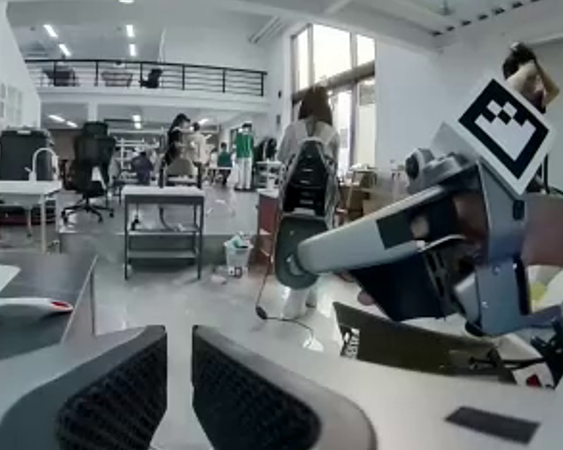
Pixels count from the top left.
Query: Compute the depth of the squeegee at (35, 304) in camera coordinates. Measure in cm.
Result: about 39.0 centimeters
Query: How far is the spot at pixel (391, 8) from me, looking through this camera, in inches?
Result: about 118.9 inches
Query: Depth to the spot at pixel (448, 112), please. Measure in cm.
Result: about 375.5 centimeters
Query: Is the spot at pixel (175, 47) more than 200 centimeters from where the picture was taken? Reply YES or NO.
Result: YES
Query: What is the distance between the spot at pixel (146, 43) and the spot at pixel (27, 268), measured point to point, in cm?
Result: about 478.6 centimeters
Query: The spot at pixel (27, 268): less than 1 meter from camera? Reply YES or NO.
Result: YES
